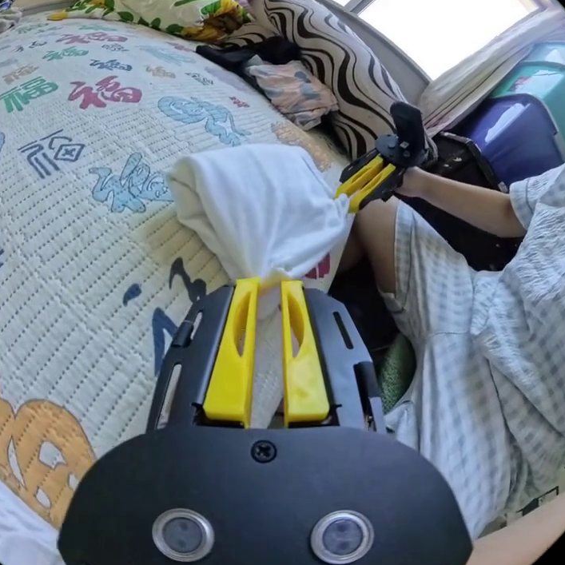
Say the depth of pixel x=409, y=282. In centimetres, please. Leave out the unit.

35.2

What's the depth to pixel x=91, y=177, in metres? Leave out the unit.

0.134

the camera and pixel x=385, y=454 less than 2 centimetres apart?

No.

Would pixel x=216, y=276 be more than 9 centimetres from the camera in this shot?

Yes.

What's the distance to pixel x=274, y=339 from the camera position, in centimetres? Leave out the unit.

19.0

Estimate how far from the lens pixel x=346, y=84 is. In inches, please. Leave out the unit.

18.0

